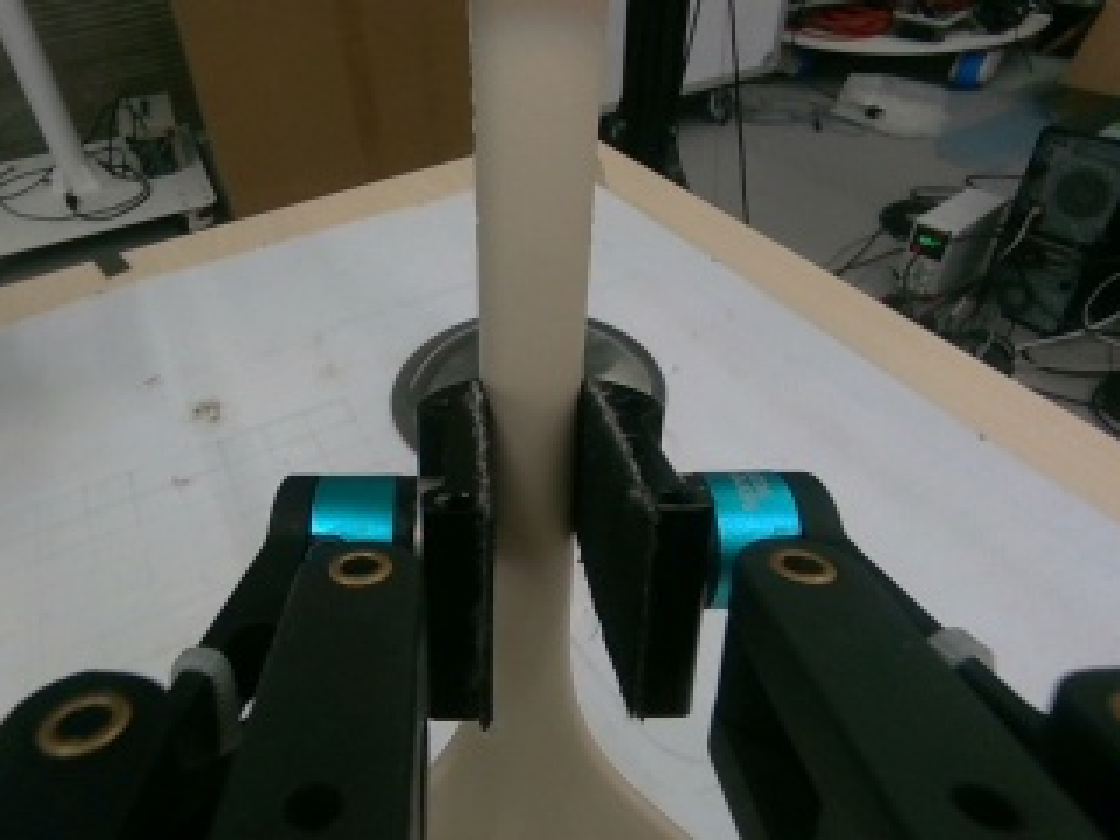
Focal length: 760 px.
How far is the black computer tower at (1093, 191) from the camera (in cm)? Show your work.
Actual span ≈ 37.1 cm
Edges: (1093, 113), (1093, 323)
Span in the image = 323 - 113 = 210 px
Depth = focal length × actual span / span in the image = 760 × 37.1 / 210 = 134.3 cm
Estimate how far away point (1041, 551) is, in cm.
30.7
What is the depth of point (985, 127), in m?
2.163
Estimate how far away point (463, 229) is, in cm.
57.2
